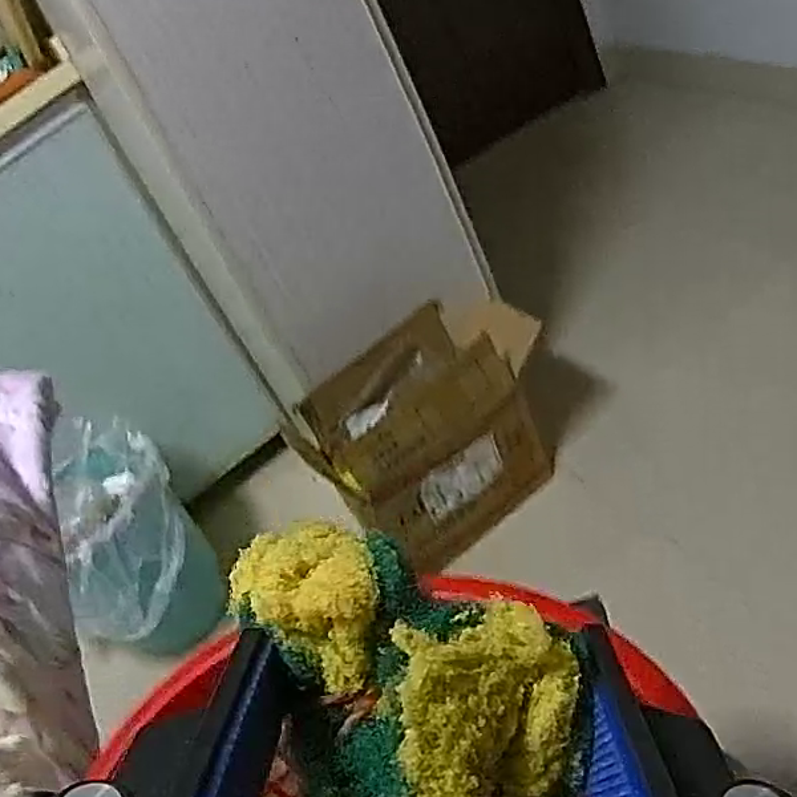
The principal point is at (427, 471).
where is the scrunched green-and-yellow scouring sponge relative to the camera? answer as x, y, z in cm, using x right, y down, z forward.
Answer:
(0.2, 3.8, 10.2)
